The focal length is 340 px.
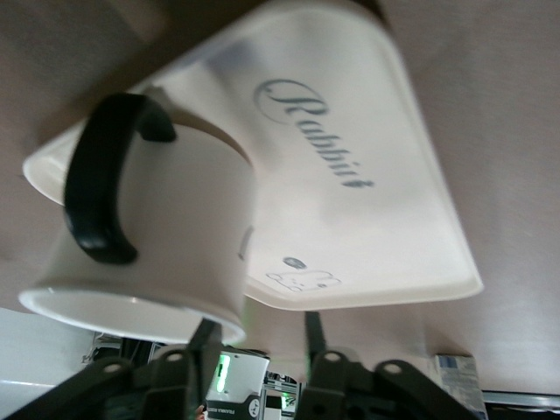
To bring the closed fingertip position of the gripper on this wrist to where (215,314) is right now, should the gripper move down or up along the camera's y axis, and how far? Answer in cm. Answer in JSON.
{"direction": "up", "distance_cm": 2.4}

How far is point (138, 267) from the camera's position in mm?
120

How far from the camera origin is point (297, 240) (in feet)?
0.86

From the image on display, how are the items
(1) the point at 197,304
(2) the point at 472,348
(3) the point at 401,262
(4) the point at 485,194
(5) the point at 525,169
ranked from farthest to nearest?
(2) the point at 472,348, (3) the point at 401,262, (4) the point at 485,194, (5) the point at 525,169, (1) the point at 197,304

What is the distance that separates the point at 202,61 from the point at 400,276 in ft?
0.83

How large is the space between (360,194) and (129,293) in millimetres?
138

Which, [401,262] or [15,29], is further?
[401,262]

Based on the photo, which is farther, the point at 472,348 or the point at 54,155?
the point at 472,348

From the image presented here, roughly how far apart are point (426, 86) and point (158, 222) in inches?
4.71

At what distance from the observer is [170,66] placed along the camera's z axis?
136 mm

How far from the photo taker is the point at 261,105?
14.9cm

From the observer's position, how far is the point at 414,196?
19.9 cm

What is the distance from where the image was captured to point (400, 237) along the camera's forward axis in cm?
24.5

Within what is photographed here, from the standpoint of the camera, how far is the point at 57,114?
168 millimetres

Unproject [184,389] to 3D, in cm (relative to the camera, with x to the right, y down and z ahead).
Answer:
(-2.7, 4.8, 9.2)

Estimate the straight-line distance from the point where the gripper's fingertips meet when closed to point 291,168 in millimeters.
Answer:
91

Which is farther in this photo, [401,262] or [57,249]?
[401,262]

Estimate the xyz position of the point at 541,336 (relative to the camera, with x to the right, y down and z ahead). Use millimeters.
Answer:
(354, 168, 461)

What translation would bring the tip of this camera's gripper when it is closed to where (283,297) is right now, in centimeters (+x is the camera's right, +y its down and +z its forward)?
(1.1, 3.6, 23.3)

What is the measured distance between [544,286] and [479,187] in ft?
0.63

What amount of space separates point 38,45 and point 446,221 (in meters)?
0.23

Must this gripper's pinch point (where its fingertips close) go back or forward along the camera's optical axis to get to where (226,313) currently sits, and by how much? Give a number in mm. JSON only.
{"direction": "back", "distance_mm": 30}

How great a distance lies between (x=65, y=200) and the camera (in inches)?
3.98

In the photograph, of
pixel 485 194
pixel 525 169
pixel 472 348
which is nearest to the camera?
pixel 525 169

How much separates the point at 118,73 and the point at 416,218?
18.6 centimetres

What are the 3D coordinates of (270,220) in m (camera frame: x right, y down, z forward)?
(-0.008, 0.005, 0.241)

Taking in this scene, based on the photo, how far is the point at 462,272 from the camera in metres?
0.29
